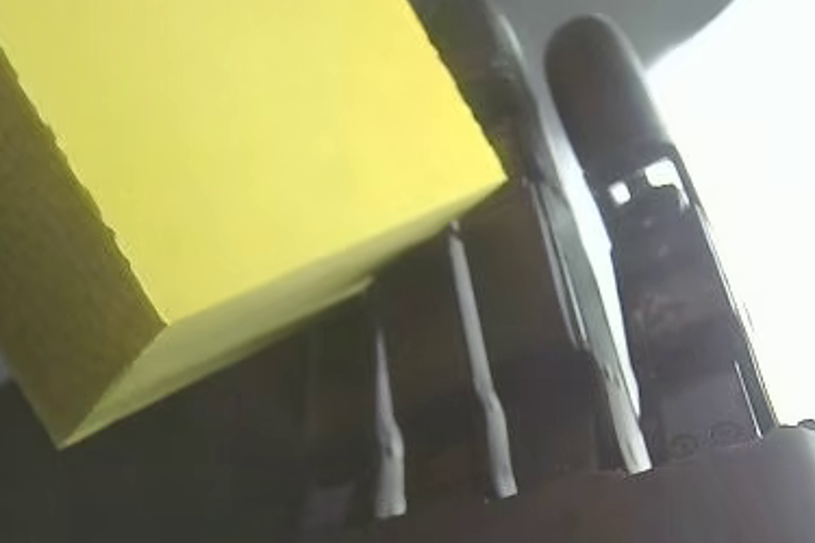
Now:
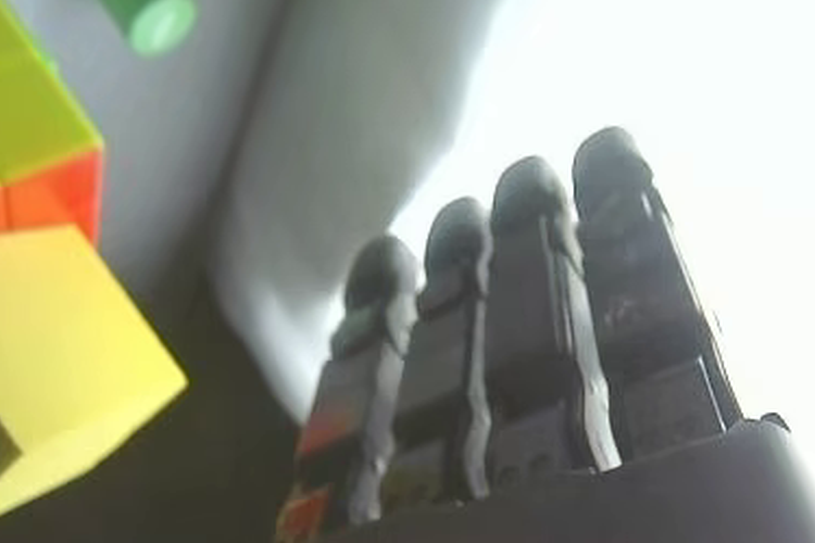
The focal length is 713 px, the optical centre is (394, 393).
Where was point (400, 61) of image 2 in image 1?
out of view
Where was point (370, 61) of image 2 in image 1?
out of view
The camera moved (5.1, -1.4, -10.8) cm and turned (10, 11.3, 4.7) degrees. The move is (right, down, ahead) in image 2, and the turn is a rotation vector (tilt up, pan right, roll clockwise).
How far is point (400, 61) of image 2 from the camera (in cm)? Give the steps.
Same point in image 1: out of view, so can't triangulate
Estimated depth ≈ 35.8 cm
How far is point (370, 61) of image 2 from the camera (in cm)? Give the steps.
Same point in image 1: out of view, so can't triangulate
Estimated depth ≈ 37.1 cm
